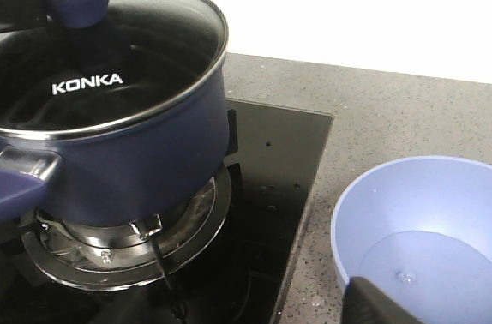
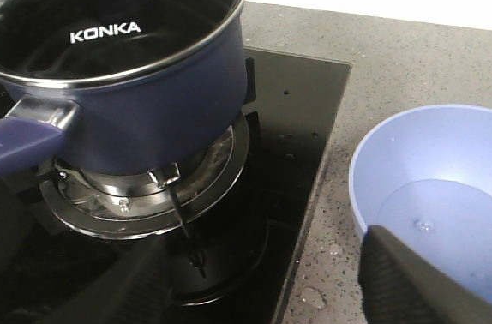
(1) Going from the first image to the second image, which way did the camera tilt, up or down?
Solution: down
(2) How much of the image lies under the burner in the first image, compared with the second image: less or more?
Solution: less
